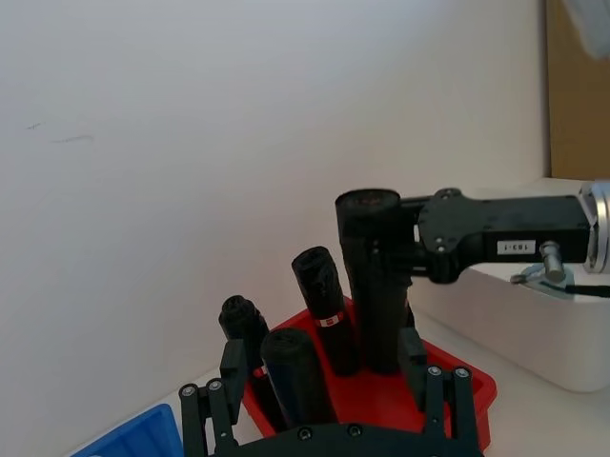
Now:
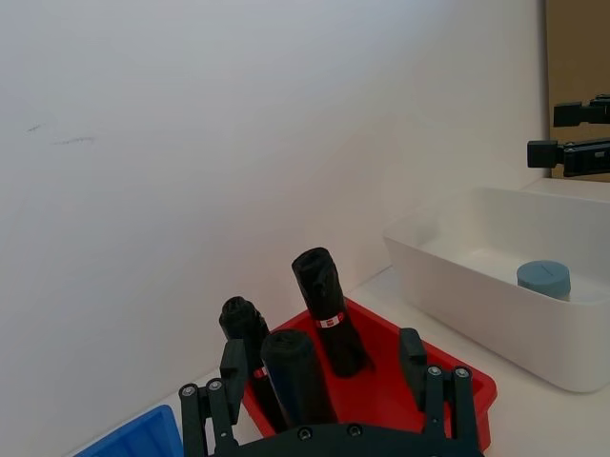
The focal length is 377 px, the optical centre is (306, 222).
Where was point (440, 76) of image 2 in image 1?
[441, 75]
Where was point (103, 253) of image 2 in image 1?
[102, 252]
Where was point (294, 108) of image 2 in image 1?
[294, 106]
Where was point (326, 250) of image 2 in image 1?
[326, 249]
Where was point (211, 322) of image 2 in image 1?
[211, 321]
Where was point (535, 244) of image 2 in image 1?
hidden
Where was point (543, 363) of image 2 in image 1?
[544, 362]
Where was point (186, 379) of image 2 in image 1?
[186, 379]
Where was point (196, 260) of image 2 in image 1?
[196, 259]
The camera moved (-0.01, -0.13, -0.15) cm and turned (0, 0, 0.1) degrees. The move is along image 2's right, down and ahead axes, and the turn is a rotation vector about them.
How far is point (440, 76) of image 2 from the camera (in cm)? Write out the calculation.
Match in image 1: (441, 75)
Lens distortion: small
With the camera's turn undone = (441, 75) rotated by (0, 0, -0.1) degrees = (441, 75)
Shift in x = 441 - 440 = 1 px, too small to triangulate
Depth ≈ 65.1 cm
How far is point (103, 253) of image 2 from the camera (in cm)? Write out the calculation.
Match in image 1: (102, 252)
Lens distortion: small
With the camera's turn undone = (102, 252) rotated by (0, 0, -0.1) degrees = (102, 252)
Shift in x = 102 - 103 = -1 px, too small to triangulate
Depth ≈ 44.9 cm
